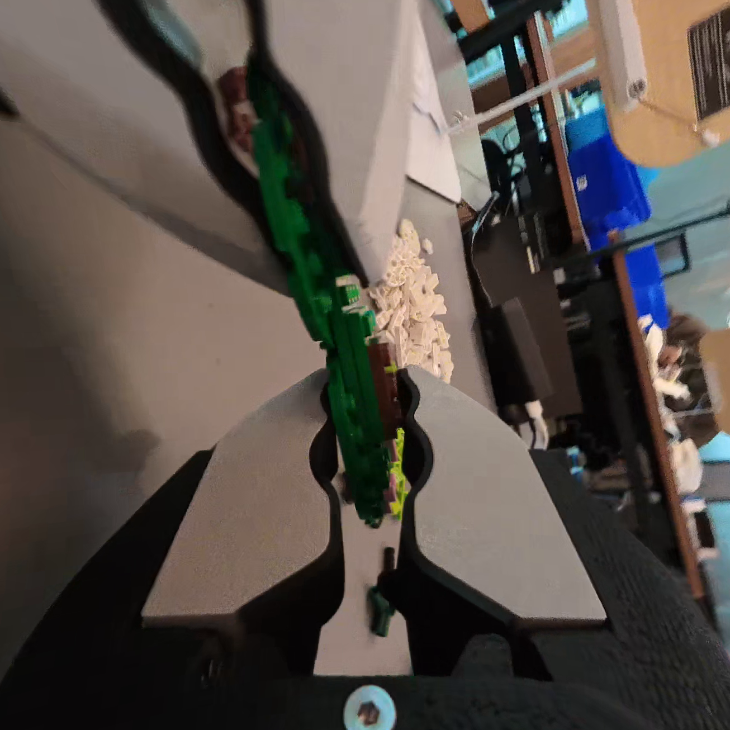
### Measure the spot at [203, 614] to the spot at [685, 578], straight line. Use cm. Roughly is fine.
178cm.

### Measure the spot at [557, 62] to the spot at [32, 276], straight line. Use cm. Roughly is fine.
301cm.

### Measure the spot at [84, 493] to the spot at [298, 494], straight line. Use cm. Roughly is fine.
7cm.

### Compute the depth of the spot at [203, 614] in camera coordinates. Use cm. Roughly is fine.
6cm.

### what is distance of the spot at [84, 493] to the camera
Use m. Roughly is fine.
0.12m.

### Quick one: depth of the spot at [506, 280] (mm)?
551mm.

